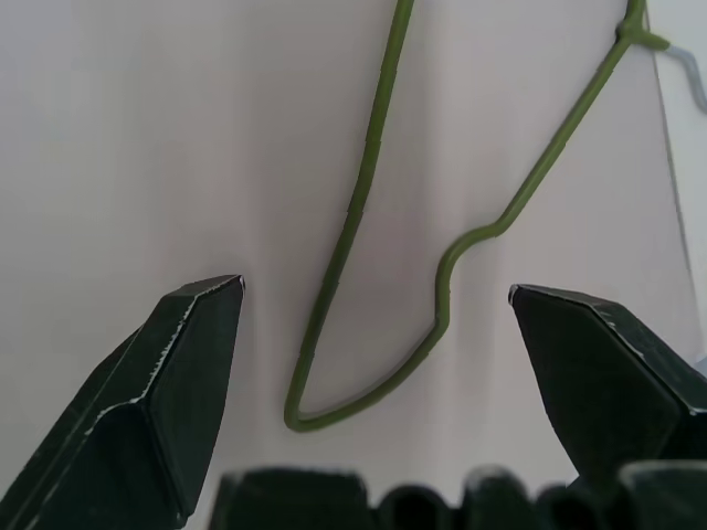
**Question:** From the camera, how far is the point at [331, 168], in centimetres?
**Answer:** 10.3cm.

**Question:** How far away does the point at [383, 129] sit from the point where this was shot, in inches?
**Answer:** 4.1in.

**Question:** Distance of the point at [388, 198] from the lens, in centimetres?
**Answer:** 11.0cm.

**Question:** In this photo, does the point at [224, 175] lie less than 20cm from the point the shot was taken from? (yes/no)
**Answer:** Yes.

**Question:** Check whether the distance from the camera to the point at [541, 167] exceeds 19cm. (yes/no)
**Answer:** No.

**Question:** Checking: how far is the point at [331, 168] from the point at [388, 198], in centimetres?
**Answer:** 1.7cm.

